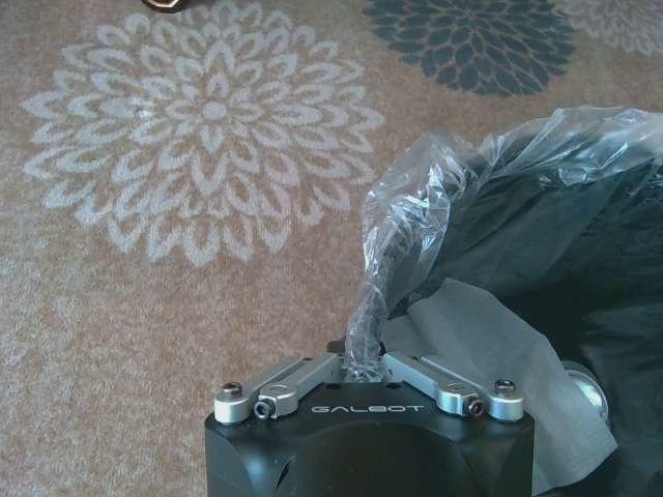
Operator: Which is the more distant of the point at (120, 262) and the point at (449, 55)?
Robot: The point at (449, 55) is the farther one.
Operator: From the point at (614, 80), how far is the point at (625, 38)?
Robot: Straight line: 4.7 inches.
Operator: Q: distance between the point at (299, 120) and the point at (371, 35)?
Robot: It's about 8.4 inches.
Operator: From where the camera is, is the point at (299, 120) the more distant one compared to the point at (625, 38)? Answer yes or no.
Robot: no
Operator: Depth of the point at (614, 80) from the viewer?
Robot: Somewhere near 26.7 inches.
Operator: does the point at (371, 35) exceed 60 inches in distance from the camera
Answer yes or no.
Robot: no
